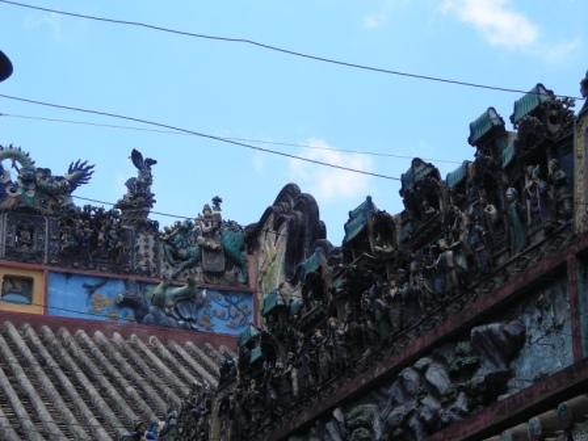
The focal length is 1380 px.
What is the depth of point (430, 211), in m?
12.227
